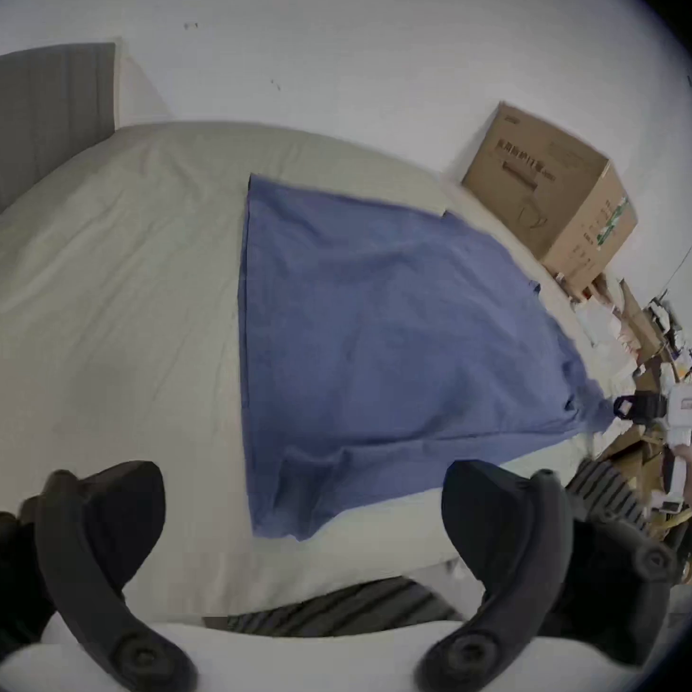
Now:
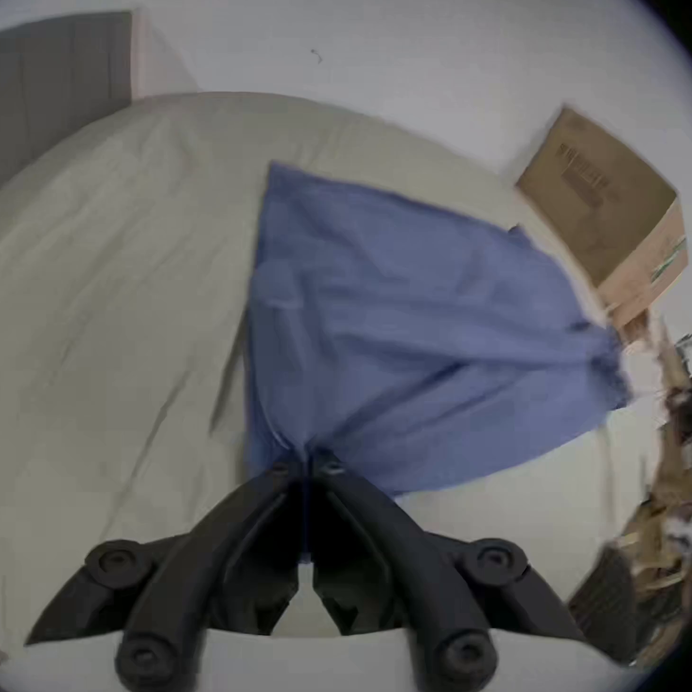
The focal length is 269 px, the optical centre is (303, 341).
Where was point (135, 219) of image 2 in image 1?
[158, 217]
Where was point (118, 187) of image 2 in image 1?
[137, 198]
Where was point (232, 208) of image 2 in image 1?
[224, 208]
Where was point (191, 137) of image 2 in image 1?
[182, 161]
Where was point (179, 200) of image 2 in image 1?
[187, 204]
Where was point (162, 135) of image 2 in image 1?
[159, 161]
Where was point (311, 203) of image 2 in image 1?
[280, 199]
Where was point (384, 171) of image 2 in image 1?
[338, 173]
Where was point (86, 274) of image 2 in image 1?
[130, 250]
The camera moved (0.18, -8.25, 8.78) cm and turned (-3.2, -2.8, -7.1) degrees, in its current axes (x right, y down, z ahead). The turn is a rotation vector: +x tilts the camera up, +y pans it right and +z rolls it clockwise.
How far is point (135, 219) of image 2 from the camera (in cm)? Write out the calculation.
In image 1: (158, 217)
Lens distortion: too large to triangulate
Depth ≈ 19.0 cm
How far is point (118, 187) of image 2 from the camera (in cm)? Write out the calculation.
In image 1: (137, 198)
Lens distortion: too large to triangulate
Depth ≈ 20.4 cm
